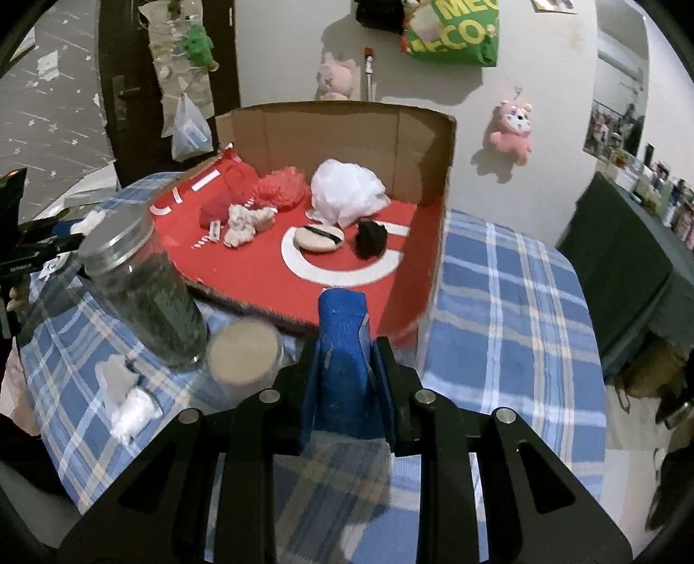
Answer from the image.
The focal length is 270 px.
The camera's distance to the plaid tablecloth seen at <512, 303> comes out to 22.7 cm.
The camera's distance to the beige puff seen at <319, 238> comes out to 27.9 cm.
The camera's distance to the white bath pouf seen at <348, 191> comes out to 29.0 cm.
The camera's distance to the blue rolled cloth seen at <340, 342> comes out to 11.2 cm.
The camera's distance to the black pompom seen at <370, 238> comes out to 25.7 cm.
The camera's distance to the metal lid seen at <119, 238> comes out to 10.3 cm.
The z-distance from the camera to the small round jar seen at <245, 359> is 11.1 cm.
